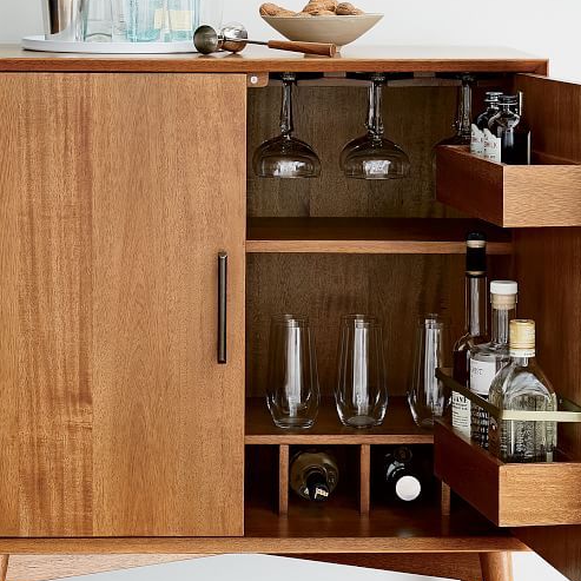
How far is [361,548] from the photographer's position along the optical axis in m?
2.21

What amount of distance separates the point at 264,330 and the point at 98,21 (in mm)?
738

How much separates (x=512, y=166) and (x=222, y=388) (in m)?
0.63

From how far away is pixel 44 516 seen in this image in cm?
217

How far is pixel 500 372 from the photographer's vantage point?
6.61ft

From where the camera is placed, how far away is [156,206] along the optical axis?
2126mm

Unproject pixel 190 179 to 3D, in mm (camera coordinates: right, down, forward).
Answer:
(-166, -184, 2126)

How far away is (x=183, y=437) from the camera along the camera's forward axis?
7.16 ft

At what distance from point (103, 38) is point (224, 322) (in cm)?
57

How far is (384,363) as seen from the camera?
2.54 m

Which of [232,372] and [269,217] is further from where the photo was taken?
[269,217]

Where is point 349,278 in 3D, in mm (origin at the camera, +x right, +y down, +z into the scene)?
(123, -24, 2668)

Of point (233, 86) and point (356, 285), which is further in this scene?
point (356, 285)

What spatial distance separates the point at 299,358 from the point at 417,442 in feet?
0.89

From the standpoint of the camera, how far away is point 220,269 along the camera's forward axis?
7.02ft

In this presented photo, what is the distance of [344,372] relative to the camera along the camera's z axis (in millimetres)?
2385

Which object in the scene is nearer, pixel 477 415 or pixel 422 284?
pixel 477 415

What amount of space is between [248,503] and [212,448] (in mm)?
237

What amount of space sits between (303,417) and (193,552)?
335 mm

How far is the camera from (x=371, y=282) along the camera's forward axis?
267cm

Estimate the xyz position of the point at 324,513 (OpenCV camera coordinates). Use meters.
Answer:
(0.06, 0.41, 2.33)
